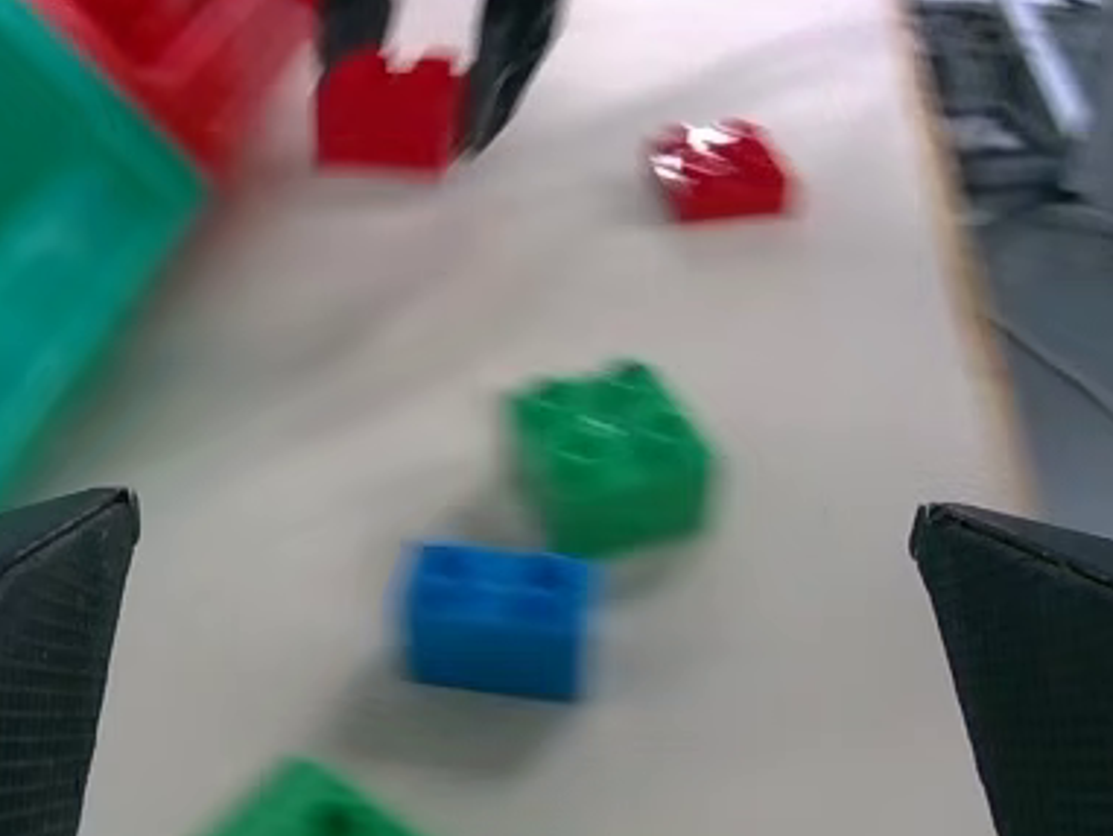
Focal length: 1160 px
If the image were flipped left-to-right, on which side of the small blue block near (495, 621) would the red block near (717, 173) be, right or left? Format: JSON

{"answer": "left"}

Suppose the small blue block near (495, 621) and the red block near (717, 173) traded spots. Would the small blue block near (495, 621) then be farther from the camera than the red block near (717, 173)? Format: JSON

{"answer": "yes"}

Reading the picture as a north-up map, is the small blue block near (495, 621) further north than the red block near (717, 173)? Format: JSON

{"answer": "no"}

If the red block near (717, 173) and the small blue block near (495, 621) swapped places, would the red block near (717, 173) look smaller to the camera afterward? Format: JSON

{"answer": "no"}

